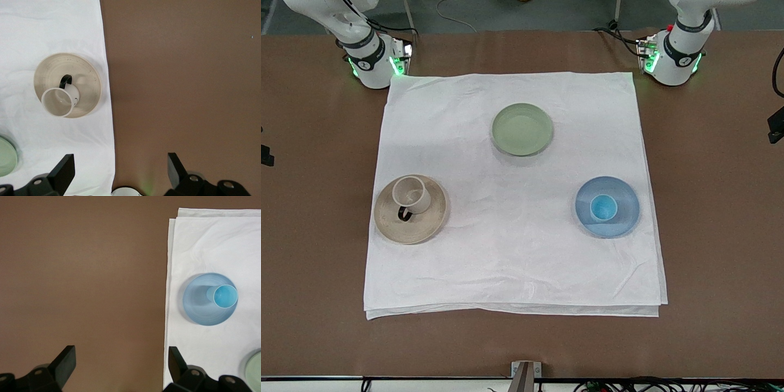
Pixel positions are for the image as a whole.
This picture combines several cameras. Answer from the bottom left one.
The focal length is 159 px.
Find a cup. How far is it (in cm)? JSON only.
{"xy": [224, 297], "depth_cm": 54.6}
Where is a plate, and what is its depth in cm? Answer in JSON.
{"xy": [199, 307], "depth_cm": 58.9}
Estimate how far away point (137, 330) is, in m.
0.623
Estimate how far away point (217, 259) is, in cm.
56.6
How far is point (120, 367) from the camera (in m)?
0.647
